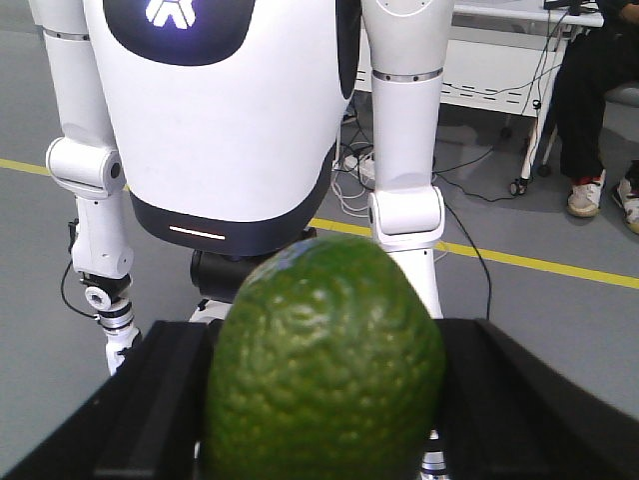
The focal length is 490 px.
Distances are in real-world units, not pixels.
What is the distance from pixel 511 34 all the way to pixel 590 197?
0.761 m

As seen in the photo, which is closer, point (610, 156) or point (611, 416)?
point (611, 416)

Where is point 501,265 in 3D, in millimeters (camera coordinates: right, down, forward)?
(704, 162, 1891)

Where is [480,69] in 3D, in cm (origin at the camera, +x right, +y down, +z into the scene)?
(68.2, -64.1, 207.0)

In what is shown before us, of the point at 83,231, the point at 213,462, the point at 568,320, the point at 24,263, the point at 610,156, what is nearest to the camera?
the point at 213,462

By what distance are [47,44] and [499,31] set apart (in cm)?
183.3

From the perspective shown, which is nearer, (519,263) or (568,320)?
(568,320)

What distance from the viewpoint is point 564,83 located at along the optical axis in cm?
201.0

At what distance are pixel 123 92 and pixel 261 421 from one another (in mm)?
546

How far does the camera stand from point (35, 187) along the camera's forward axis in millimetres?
2325

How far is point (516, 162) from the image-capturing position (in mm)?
2538

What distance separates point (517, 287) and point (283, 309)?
1866 mm

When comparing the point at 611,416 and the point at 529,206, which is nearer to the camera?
the point at 611,416

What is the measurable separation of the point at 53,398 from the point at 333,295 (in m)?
1.600

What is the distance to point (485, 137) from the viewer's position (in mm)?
2776

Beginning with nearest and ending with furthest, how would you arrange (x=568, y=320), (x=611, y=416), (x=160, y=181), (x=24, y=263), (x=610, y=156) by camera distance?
1. (x=611, y=416)
2. (x=160, y=181)
3. (x=568, y=320)
4. (x=24, y=263)
5. (x=610, y=156)

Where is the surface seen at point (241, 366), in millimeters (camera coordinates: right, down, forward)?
(-14, 27, 93)

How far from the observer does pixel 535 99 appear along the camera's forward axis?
80.20 inches

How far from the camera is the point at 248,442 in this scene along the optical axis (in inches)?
3.59

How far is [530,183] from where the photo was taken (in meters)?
2.363

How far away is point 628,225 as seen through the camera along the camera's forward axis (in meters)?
2.075

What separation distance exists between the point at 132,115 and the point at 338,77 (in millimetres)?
241

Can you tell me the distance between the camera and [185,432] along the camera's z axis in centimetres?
9.0
